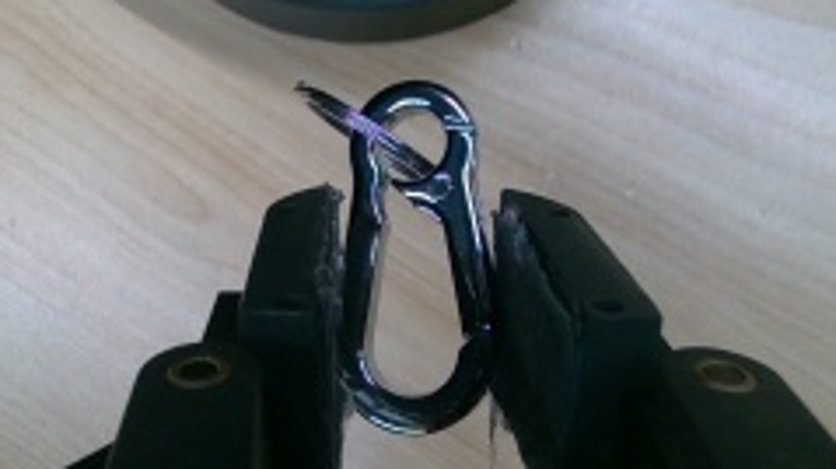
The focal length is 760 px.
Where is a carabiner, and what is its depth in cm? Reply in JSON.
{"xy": [414, 414], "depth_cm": 9.5}
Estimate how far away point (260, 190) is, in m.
0.202
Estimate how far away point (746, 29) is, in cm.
19.1
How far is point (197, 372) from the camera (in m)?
0.074
